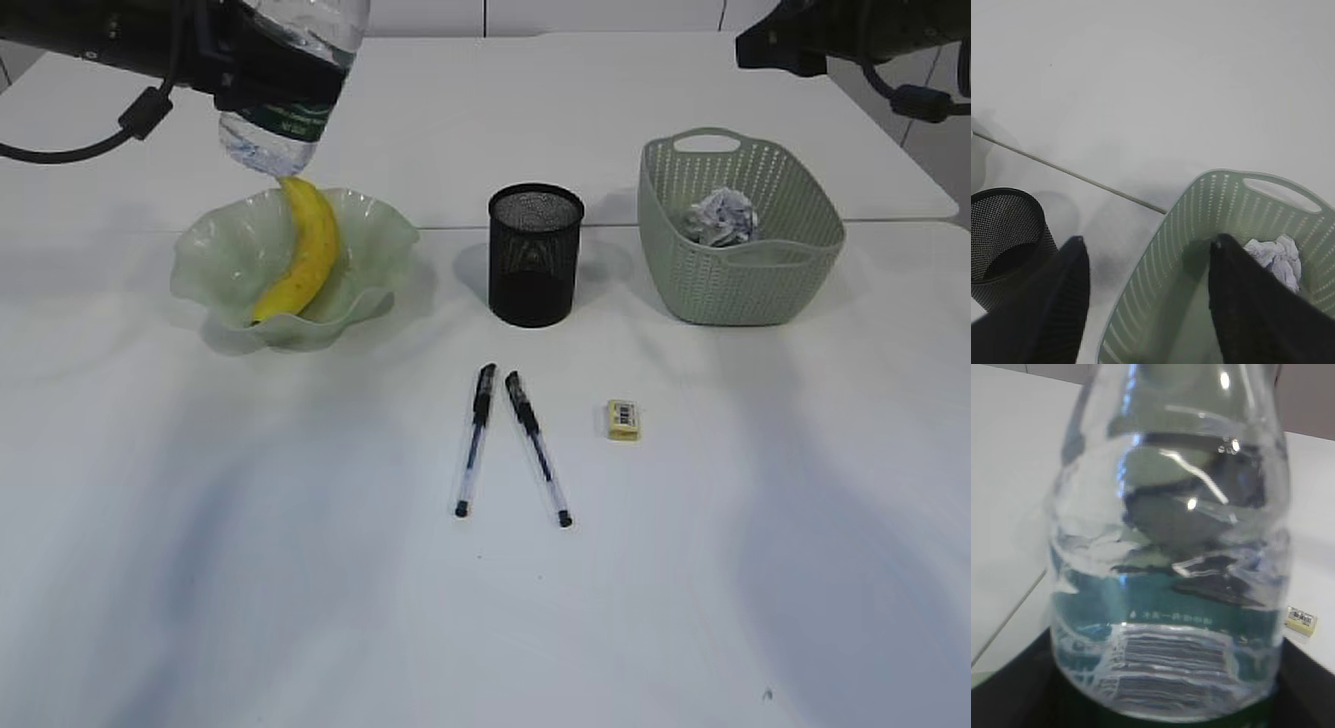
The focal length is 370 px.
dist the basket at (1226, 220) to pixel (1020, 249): 213 mm.
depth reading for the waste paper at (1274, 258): 351 mm.
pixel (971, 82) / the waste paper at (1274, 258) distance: 493 mm.
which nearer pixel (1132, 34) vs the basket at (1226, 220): The basket at (1226, 220).
